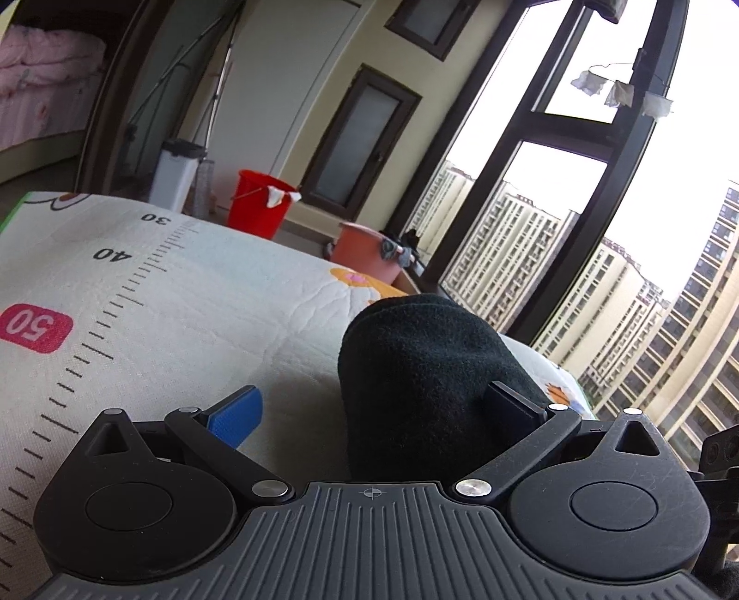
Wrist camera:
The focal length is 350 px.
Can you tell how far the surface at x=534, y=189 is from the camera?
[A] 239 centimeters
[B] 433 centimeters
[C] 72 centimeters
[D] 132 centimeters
D
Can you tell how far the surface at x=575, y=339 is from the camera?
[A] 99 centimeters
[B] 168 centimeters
A
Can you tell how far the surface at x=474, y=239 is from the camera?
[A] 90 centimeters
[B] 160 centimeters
B
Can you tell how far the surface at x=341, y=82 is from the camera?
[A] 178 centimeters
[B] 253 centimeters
A
